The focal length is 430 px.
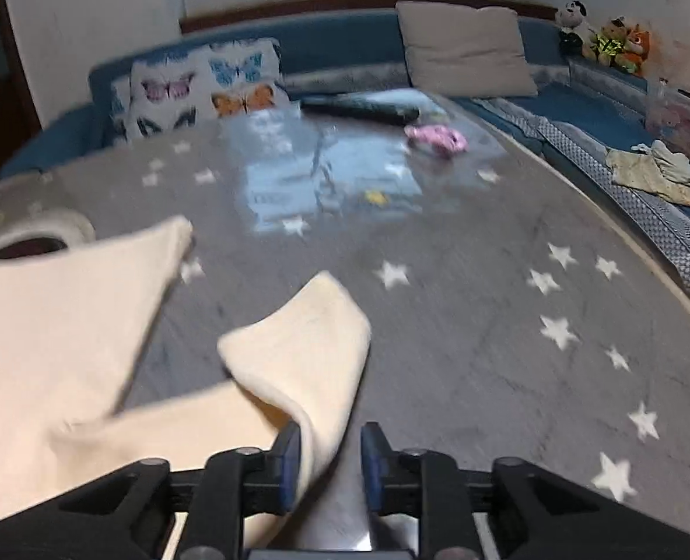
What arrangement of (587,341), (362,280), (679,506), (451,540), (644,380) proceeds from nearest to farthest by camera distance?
(451,540) → (679,506) → (644,380) → (587,341) → (362,280)

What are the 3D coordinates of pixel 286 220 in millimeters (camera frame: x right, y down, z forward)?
(-47, -48, 341)

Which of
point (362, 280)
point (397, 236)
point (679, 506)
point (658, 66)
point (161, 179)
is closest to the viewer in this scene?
point (679, 506)

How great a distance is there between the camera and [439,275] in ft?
0.905

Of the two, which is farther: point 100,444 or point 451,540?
point 100,444

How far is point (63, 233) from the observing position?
377 millimetres

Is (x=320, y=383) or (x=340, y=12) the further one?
(x=340, y=12)

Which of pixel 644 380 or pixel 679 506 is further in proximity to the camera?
pixel 644 380

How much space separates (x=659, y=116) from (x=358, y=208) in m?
1.645

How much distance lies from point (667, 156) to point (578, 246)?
4.077 feet

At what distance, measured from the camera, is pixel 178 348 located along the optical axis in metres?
0.240

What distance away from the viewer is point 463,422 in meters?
0.190

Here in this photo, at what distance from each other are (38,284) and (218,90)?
131.1 centimetres

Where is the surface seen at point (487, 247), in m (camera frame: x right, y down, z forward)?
(0.101, -0.025, 0.297)

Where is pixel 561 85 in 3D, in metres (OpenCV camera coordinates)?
(1.096, -1.016, 1.848)

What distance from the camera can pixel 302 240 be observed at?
31.6 cm

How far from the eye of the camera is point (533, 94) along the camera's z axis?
68.17 inches

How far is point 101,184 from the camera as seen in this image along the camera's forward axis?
46.1 cm

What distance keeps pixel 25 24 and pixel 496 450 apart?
2.328 metres

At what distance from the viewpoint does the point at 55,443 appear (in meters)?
0.179

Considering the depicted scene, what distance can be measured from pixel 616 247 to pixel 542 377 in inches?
6.26

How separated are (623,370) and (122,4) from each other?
2.171 metres

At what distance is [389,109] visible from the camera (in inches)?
19.81
